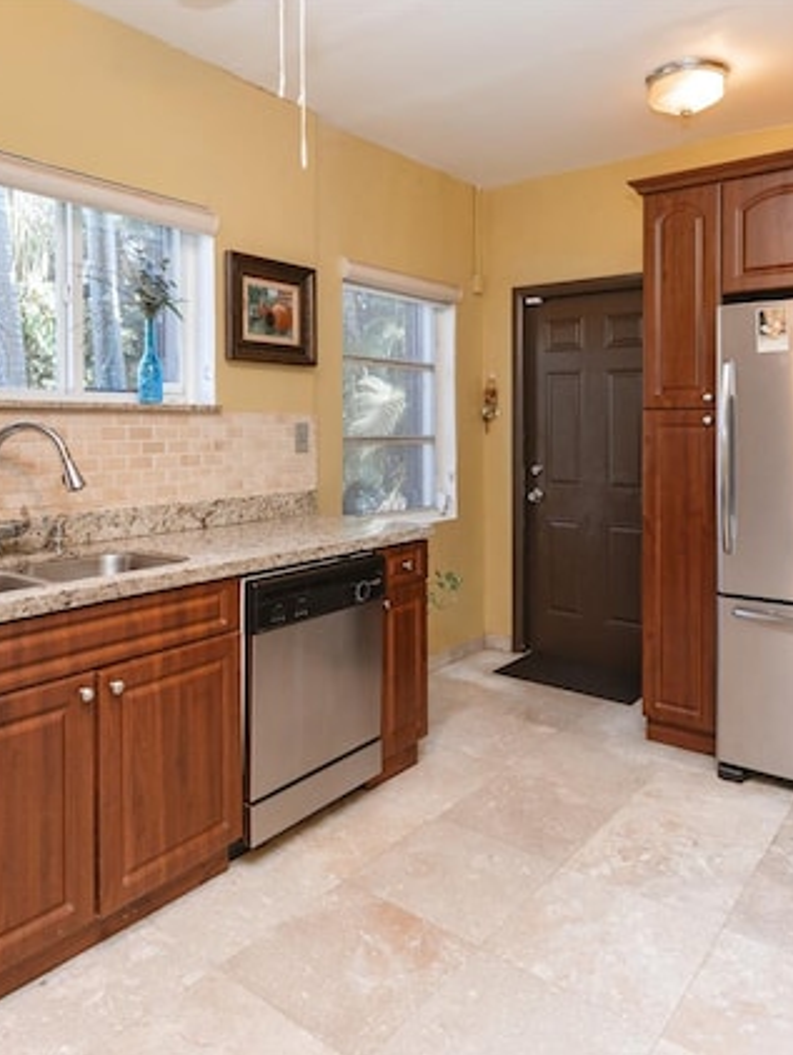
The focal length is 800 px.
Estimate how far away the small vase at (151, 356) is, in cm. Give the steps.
Edge pixels: (150, 318), (150, 405)
True size ~ 29.9 cm
Size in the image = 405 - 318 = 87 px
Depth = focal length * true size / size in the image = 800 * 29.9 / 87 = 274.9 cm
